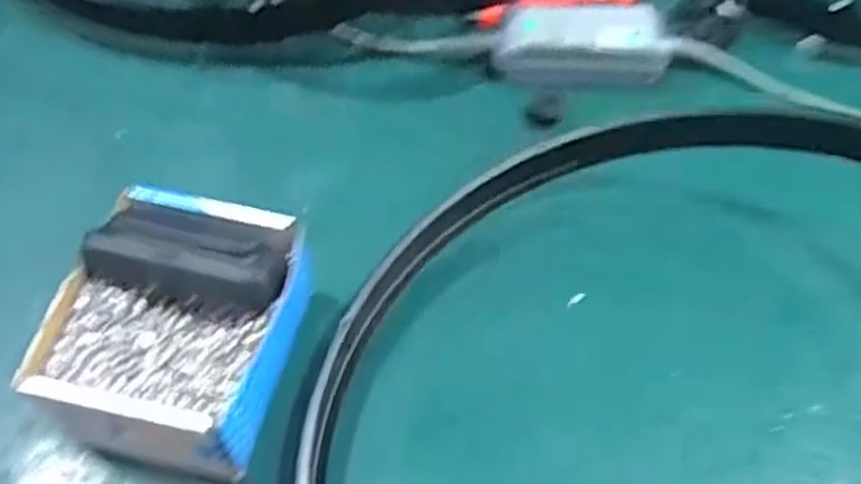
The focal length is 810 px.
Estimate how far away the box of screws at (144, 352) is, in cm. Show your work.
Endpoints: (213, 198), (117, 456)
True span: about 15.4 cm
Span in the image = sqrt((213 - 117)^2 + (456 - 198)^2) = 275 px
Depth = focal length * true span / span in the image = 810 * 15.4 / 275 = 45.4 cm
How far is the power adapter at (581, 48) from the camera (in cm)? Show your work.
Endpoints: (492, 48), (672, 45)
True span: about 13.3 cm
Span in the image = sqrt((672 - 492)^2 + (48 - 45)^2) = 180 px
Depth = focal length * true span / span in the image = 810 * 13.3 / 180 = 59.9 cm
